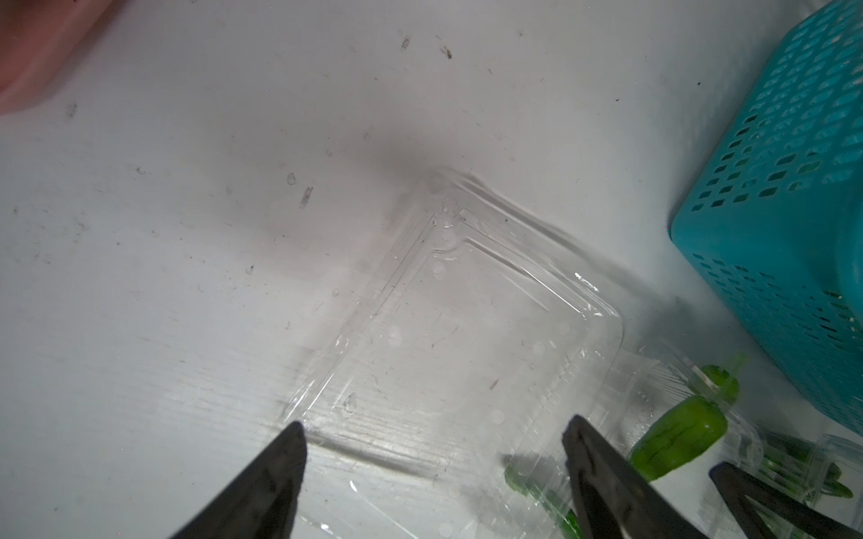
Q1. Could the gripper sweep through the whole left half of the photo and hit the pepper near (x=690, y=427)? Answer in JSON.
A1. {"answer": "no"}

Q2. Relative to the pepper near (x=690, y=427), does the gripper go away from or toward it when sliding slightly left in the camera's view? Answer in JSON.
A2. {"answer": "away from"}

